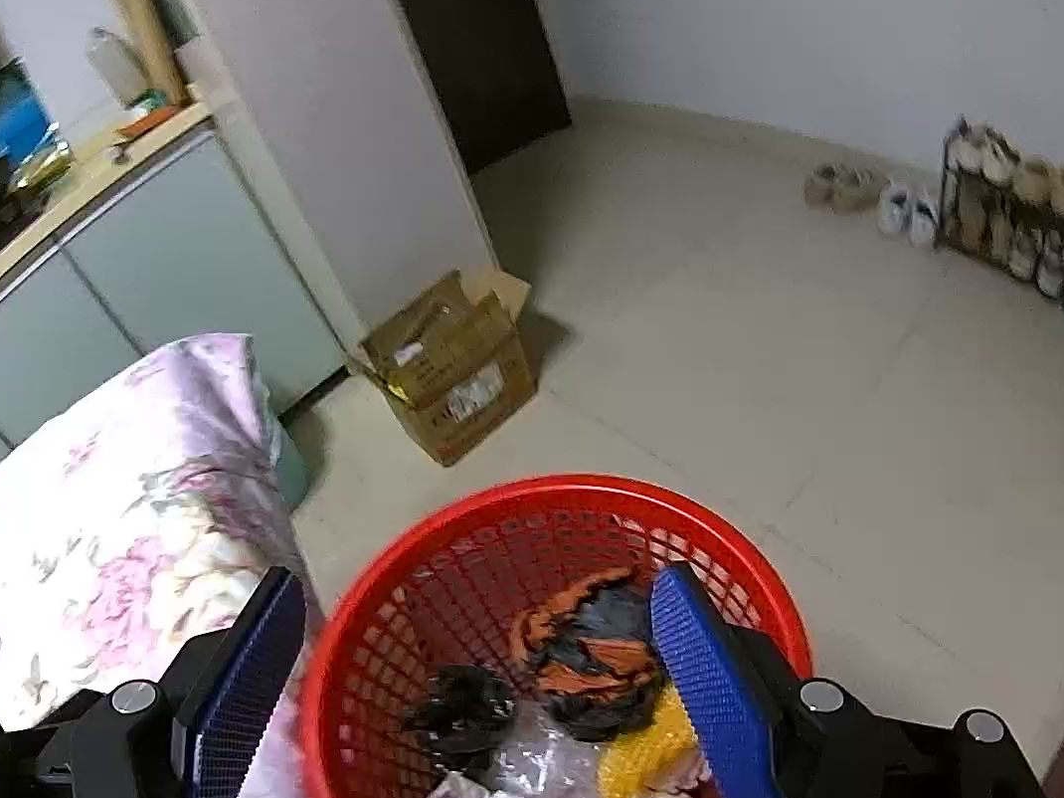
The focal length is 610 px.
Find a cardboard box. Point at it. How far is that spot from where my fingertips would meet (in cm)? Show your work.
Where the fingertips would meet: pixel (484, 592), depth ≈ 12.9 cm
Cardboard box: pixel (447, 360), depth ≈ 110.2 cm
Forward = object depth − fingertip depth = 110.2 − 12.9 = 97.3 cm
Right of the fingertips ≈ -5.7 cm
Down from the fingertips ≈ -15.0 cm
Total distance = √(forward² + right² + down²) = √(97.3² + (-5.7)² + (-15.0)²) = 98.6 cm
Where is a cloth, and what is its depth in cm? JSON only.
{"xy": [127, 531], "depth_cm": 33.2}
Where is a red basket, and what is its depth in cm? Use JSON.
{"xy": [443, 594], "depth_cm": 29.6}
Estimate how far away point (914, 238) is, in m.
1.192
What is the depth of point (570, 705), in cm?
27.3
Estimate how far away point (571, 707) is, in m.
0.272
